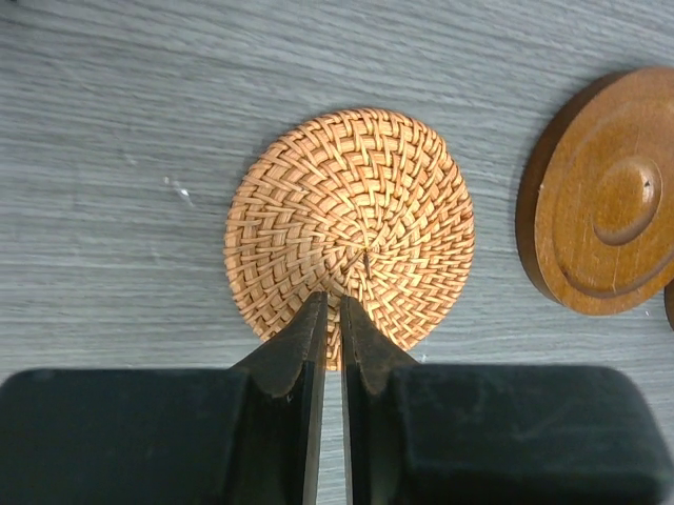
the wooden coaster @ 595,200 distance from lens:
17.8 cm.
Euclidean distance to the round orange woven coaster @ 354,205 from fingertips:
3.5 cm.
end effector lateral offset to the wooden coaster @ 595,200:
Right: 11.5 cm.
